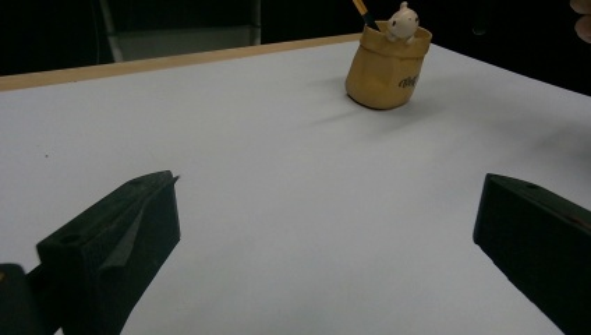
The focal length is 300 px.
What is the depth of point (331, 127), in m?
0.302
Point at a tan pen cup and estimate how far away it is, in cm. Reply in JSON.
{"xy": [386, 66], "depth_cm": 31.0}
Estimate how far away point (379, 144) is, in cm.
28.7
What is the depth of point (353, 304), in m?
0.160
